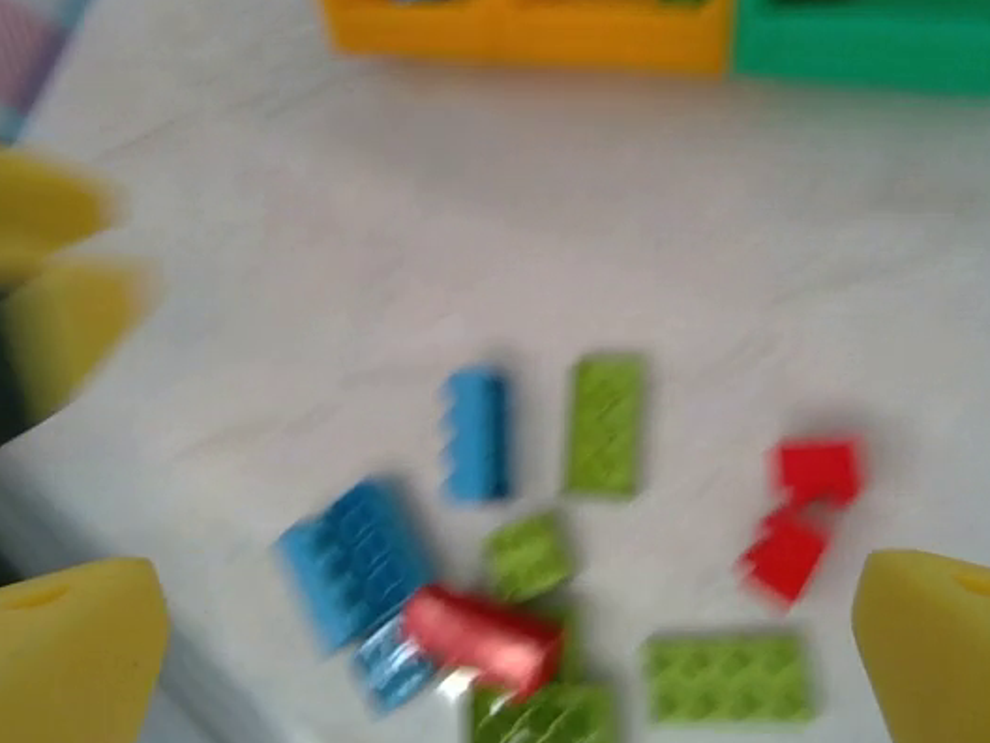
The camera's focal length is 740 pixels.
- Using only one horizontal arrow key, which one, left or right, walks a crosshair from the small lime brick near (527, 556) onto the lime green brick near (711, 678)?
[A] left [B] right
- B
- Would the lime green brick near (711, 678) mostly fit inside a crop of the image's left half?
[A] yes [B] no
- B
